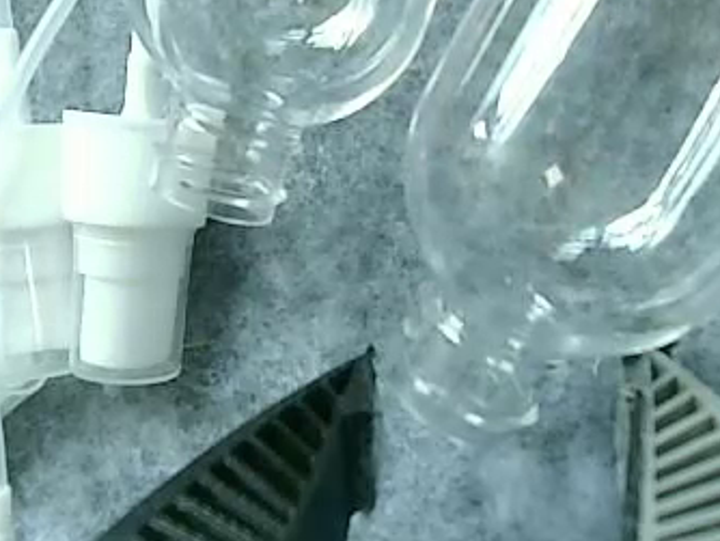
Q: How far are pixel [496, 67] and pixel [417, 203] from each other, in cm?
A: 2.1cm
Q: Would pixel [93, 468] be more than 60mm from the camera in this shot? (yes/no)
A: Yes
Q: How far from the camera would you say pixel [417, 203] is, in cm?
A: 12.9cm
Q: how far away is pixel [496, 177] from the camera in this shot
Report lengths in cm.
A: 12.3cm
